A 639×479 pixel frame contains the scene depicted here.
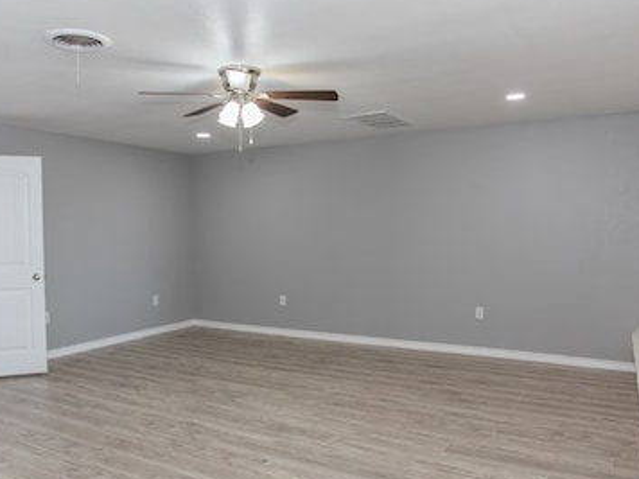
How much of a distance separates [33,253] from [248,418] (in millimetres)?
2748

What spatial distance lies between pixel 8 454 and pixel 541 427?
3424 mm

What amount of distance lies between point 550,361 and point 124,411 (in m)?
3.97

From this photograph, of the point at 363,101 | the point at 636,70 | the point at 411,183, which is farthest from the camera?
the point at 411,183

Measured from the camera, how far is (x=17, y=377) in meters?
4.93

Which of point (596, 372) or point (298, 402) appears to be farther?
point (596, 372)

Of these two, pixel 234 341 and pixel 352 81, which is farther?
pixel 234 341

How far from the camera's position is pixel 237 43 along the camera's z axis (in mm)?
3038

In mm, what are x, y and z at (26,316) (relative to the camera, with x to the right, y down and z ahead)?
(-2781, 733, 5031)

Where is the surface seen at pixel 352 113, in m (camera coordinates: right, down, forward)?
(0.28, -1.12, 4.99)

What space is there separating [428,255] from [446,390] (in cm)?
178

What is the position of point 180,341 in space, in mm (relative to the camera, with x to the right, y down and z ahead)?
(-1686, 1237, 6504)

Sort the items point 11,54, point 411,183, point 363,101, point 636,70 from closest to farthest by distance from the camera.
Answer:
point 11,54 → point 636,70 → point 363,101 → point 411,183

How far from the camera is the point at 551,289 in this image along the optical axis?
5.48m

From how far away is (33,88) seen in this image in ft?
12.8

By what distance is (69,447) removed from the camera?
334 centimetres

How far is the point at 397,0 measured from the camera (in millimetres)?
2546

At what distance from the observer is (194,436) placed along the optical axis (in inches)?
140

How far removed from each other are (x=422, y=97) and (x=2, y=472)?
3845 mm

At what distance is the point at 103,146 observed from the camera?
20.4 ft

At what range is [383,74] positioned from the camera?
3743mm

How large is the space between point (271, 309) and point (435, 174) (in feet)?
8.64
